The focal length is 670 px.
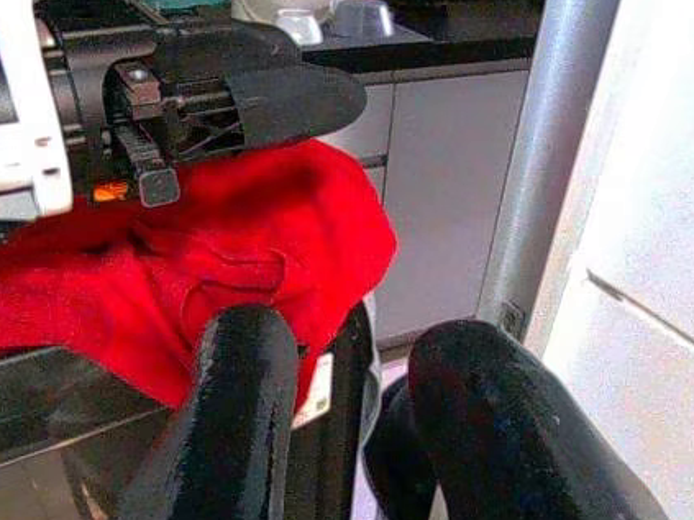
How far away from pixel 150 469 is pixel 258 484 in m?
0.012

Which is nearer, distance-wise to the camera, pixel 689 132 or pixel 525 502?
pixel 525 502

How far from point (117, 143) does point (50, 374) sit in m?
0.137

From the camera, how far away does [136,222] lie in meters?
0.288

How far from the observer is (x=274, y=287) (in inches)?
10.61

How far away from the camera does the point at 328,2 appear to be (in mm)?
1020

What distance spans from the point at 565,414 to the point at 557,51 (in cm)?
22.7

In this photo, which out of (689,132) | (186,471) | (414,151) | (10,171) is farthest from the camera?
(414,151)

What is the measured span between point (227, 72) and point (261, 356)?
5.32 inches

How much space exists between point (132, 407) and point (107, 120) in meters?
0.159

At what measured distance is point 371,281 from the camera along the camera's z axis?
0.986 feet

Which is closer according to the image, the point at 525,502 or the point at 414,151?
the point at 525,502

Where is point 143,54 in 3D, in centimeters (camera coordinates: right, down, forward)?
(-5.8, -5.8, 18.9)

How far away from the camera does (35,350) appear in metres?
0.273

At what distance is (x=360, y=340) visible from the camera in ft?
1.179

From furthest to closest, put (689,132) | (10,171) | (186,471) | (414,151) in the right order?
(414,151), (689,132), (10,171), (186,471)

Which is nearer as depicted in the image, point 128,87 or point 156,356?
point 128,87

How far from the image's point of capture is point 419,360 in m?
0.096

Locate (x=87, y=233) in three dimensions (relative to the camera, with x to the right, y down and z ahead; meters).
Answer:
(-0.115, -0.012, 0.289)

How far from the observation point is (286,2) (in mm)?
953

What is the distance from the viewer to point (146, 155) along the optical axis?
187 mm

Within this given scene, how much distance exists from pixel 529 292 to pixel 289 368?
233 mm

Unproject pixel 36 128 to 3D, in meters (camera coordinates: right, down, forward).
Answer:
(-0.083, -0.035, 0.175)
